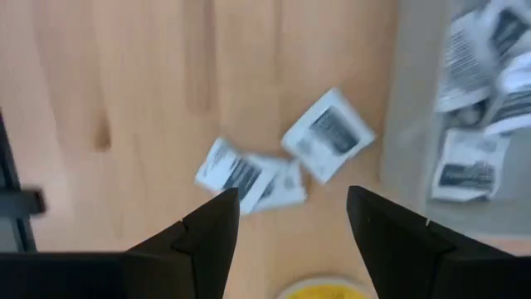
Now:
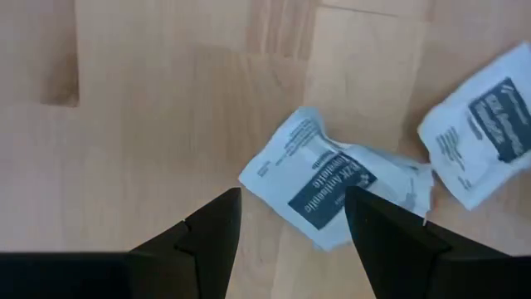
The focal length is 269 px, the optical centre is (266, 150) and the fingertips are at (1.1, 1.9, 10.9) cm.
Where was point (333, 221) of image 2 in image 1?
[245, 198]
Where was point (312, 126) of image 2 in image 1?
[221, 147]
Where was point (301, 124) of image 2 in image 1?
[218, 148]
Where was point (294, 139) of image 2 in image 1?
[214, 155]
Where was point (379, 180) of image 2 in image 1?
[267, 172]
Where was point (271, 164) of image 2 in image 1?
[208, 169]
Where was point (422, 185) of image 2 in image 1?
[293, 173]
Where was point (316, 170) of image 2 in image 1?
[232, 170]
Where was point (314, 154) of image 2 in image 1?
[228, 162]
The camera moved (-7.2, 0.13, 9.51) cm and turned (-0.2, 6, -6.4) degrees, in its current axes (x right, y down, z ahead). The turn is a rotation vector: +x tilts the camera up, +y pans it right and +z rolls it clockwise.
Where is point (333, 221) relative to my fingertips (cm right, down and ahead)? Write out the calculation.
Match in image 1: (245, 198)
Lens distortion: small
With the camera's turn undone = (245, 198) rotated by (0.2, -6, 6.4) degrees = (211, 193)
Disparity in x = 211 - 333 = -122 px
Pixels from centre = 211 - 266 = -55 px
Depth = (focal length * move right - pixels from centre * move ahead) / disparity = (269 * (-7.2) - (-55) * 9.51) / (-122) = (-1936.8 - (-523.05)) / (-122) = -1413.75 / (-122) = 11.6 cm
Right of the camera = (x - centre x) * depth / focal length = (333 - 266) * 11.6 / 269 = 2.9 cm
Down from the camera = (y - centre y) * depth / focal length = (221 - 150) * 11.6 / 269 = 3.1 cm
From the fingertips = (right, down, depth) - fingertips = (2.9, 3.1, 11.6) - (1.1, 1.9, 10.9) = (1.8, 1.2, 0.7) cm
Is that point where the fingertips would close? maybe
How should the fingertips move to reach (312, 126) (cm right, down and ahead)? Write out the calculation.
Match in image 1: (221, 147)
Lens distortion: small
With the camera's turn undone = (221, 147) rotated by (0.2, -6, 6.4) degrees = (192, 139)
Disparity in x = 192 - 312 = -120 px
Pixels from centre = 192 - 266 = -74 px
Depth = (focal length * move right - pixels from centre * move ahead) / disparity = (269 * (-7.2) - (-74) * 9.51) / (-120) = (-1936.8 - (-703.74)) / (-120) = -1233.06 / (-120) = 10.3 cm
Right of the camera = (x - centre x) * depth / focal length = (312 - 266) * 10.3 / 269 = 1.8 cm
Down from the camera = (y - centre y) * depth / focal length = (126 - 150) * 10.3 / 269 = -0.9 cm
From the fingertips = (right, down, depth) - fingertips = (1.8, -0.9, 10.3) - (1.1, 1.9, 10.9) = (0.7, -2.8, -0.6) cm
Is that point where the fingertips would close? no
